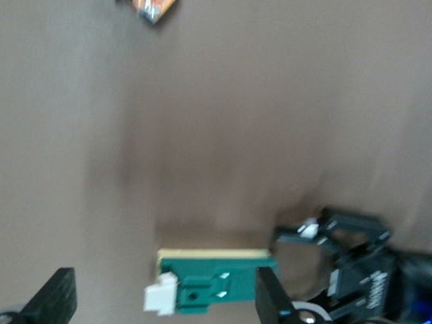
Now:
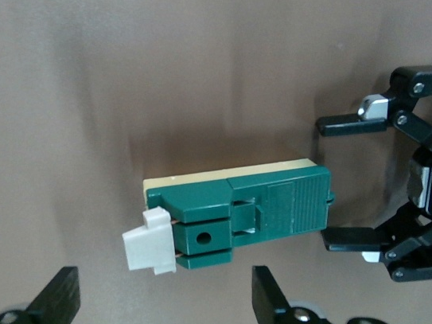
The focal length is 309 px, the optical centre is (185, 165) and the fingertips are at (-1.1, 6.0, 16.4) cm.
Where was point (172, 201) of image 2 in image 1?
[177, 269]
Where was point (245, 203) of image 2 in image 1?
[222, 276]
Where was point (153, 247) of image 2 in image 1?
[162, 298]
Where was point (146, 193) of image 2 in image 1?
[161, 260]
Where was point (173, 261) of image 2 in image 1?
[172, 308]
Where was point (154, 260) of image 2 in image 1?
[160, 306]
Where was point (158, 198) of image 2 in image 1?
[168, 265]
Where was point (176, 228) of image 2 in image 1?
[178, 288]
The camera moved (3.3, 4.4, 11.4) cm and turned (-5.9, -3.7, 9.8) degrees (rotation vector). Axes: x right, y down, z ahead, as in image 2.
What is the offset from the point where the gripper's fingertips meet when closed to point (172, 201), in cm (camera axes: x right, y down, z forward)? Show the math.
Match in image 1: (177, 269)
Lens distortion: small
Corrected for the turn = (177, 269) rotated by (5.9, 3.7, -9.8) degrees = (212, 233)
Parallax in x = 212 − 172 = 40 px
Pixels from centre = 212 − 185 = 27 px
Depth = (focal length × move right − pixels from centre × move ahead) / parallax = (309 × 3.3 − 27 × 11.4) / 40 = (1019.7 − 307.8) / 40 = 711.9 / 40 = 17.8 cm
Right of the camera = (x − centre x) × depth / focal length = (172 − 185) × 17.8 / 309 = -0.7 cm
Down from the camera = (y − centre y) × depth / focal length = (201 − 165) × 17.8 / 309 = 2.1 cm
From the fingertips = (right, down, depth) − fingertips = (-0.7, 2.1, 17.8) − (-1.1, 6.0, 16.4) = (0.4, -3.9, 1.4) cm
Would closing now pinch that exact spot? no
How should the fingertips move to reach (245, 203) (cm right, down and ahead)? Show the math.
Match in image 1: (222, 276)
Lens distortion: small
Corrected for the turn = (222, 276) rotated by (5.9, 3.7, -9.8) degrees = (256, 233)
Parallax in y = 233 − 203 = 30 px
Pixels from centre = 233 − 165 = 68 px
Depth = (focal length × move down − pixels from centre × move ahead) / parallax = (309 × 4.4 − 68 × 11.4) / 30 = (1359.6 − 775.2) / 30 = 584.4 / 30 = 19.5 cm
Right of the camera = (x − centre x) × depth / focal length = (245 − 185) × 19.5 / 309 = 3.8 cm
Down from the camera = (y − centre y) × depth / focal length = (203 − 165) × 19.5 / 309 = 2.4 cm
From the fingertips = (right, down, depth) − fingertips = (3.8, 2.4, 19.5) − (-1.1, 6.0, 16.4) = (4.9, -3.6, 3.1) cm
Would closing now pinch that exact spot? no
